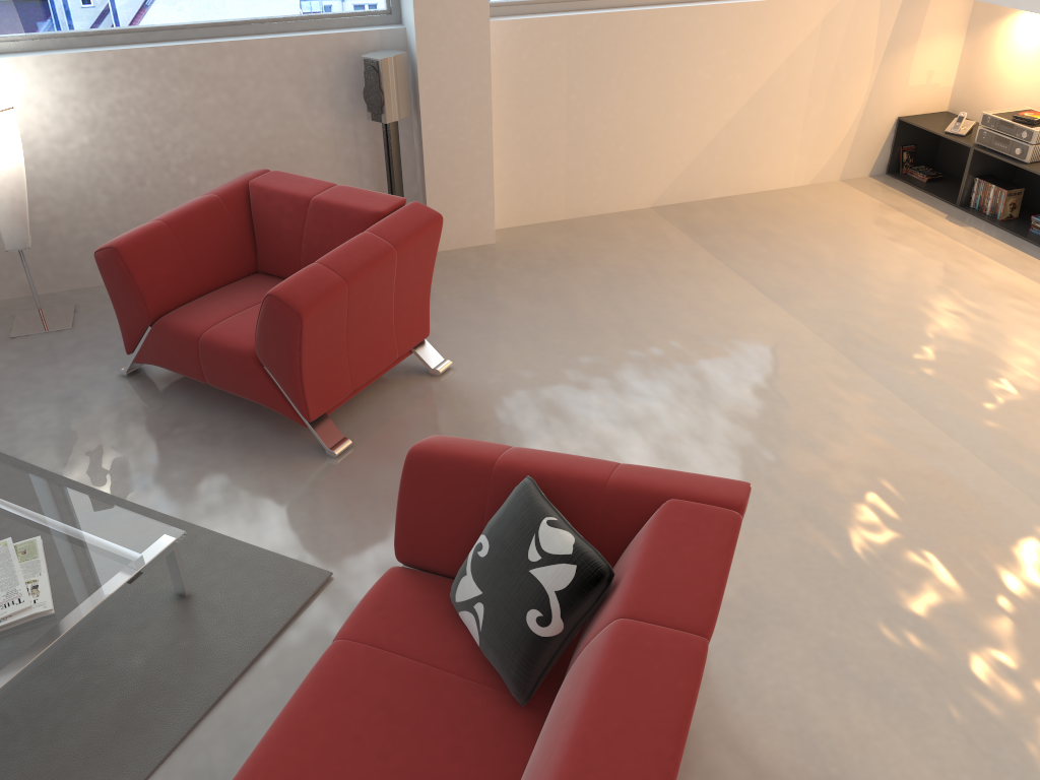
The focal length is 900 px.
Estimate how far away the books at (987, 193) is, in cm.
563.4
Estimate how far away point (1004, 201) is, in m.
5.53
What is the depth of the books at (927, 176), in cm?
620.0
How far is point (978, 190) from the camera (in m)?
5.69
